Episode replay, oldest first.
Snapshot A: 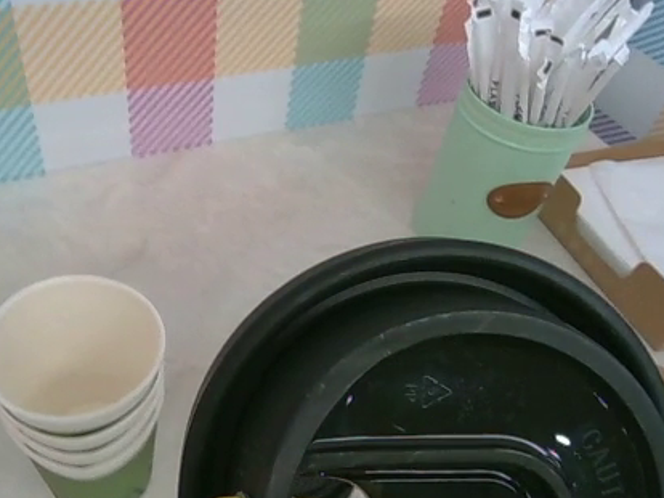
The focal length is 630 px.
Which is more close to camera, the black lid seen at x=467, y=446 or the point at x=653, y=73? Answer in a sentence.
That would be the black lid seen at x=467, y=446.
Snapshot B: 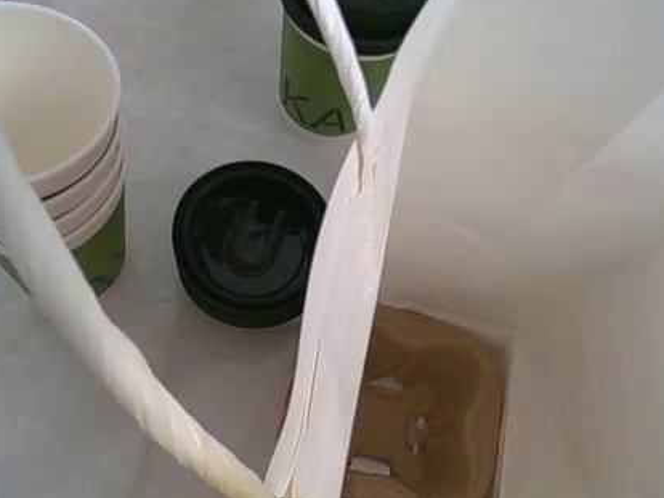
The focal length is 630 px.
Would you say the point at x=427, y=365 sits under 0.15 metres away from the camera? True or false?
False.
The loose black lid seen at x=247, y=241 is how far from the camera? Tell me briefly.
Somewhere near 0.357 metres.
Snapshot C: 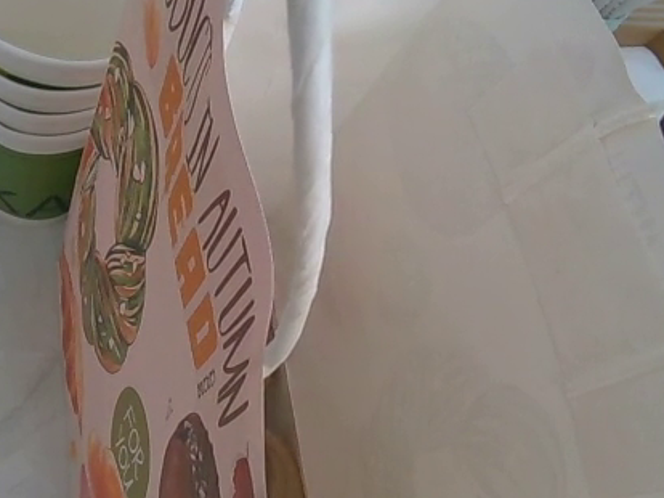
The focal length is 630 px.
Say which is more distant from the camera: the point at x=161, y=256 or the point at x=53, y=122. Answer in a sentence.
That would be the point at x=53, y=122.
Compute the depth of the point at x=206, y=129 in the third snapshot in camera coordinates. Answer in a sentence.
It's about 0.127 metres away.
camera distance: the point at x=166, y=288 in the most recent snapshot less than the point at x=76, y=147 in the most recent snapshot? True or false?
True.
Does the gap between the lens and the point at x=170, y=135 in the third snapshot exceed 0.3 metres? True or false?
False.
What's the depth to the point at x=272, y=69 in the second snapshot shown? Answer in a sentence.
Its depth is about 0.465 metres.
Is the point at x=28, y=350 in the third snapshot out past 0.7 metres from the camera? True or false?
False.
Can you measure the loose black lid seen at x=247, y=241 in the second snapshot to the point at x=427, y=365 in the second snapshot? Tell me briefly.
Close to 0.124 metres.
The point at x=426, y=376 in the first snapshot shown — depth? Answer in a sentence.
The point at x=426, y=376 in the first snapshot shown sits about 0.102 metres away.
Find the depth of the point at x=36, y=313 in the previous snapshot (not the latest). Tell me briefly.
Roughly 0.350 metres from the viewpoint.
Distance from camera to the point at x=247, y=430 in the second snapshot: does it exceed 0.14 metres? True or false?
True.
